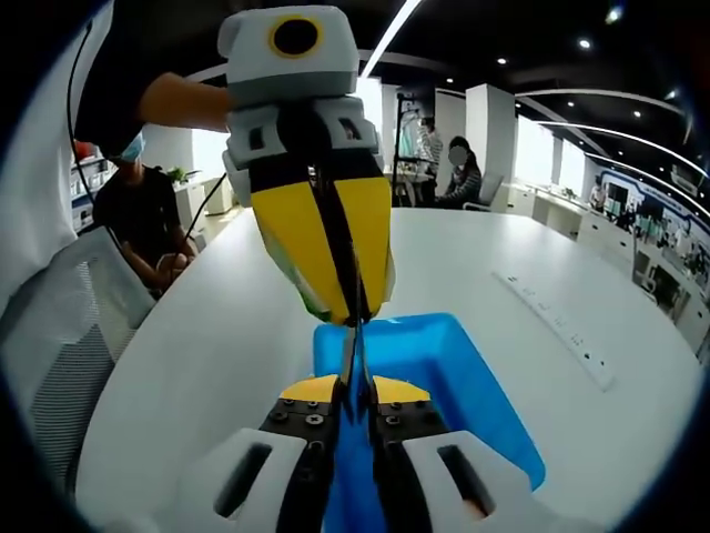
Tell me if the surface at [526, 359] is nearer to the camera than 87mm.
No
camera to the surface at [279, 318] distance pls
The distance between the lens and the surface at [279, 318] is 265mm.
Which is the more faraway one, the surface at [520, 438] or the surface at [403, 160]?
As for the surface at [520, 438] and the surface at [403, 160], the farther away is the surface at [403, 160].
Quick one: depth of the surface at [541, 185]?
Seen from the camera, the surface at [541, 185] lies at a depth of 3613mm.
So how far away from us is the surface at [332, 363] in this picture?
Looking through the camera, the surface at [332, 363] is about 188mm away.
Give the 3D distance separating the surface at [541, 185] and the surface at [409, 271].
Straight-line distance, the surface at [541, 185] to the surface at [409, 271]: 5387mm.
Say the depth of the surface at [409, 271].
From the lens, the surface at [409, 271] is about 373mm away.
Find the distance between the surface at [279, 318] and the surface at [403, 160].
A straight line from the surface at [279, 318] to the surface at [403, 160] would be 1804mm long.
